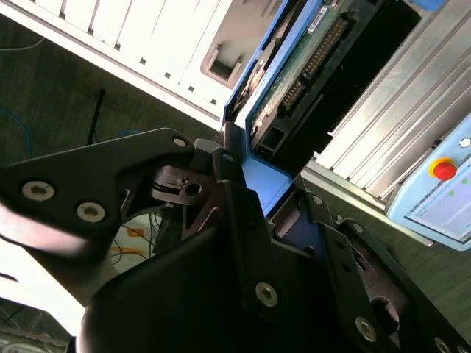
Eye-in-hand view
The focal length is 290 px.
<question>Width of the red button located at 444,170 please. Measure in millimeters. No need to be exact. Leave out the unit.</question>
<answer>29</answer>
<question>From where this photo was taken, how far away is the red button located at 444,170? Measure in millimeters. No need to be exact. Leave out the unit.</question>
<answer>445</answer>
